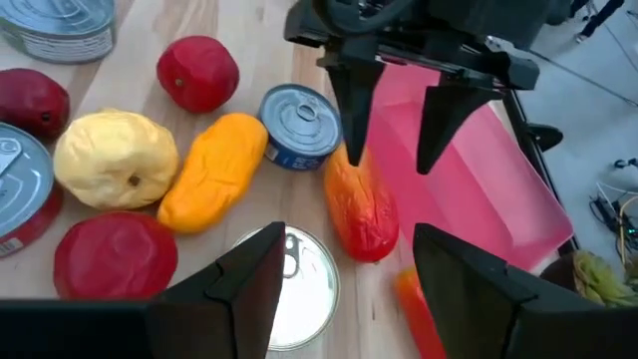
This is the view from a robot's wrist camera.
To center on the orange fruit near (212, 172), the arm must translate left.
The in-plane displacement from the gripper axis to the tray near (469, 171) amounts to 19.3 centimeters to the right and 8.7 centimeters down.
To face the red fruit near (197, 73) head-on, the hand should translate 11.1 centimeters to the left and 4.5 centimeters up.
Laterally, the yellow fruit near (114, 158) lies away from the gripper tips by 13.5 centimeters to the left.
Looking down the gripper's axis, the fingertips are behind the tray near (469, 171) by 32.4 centimeters.
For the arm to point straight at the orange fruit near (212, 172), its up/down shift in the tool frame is 2.1 centimeters down.
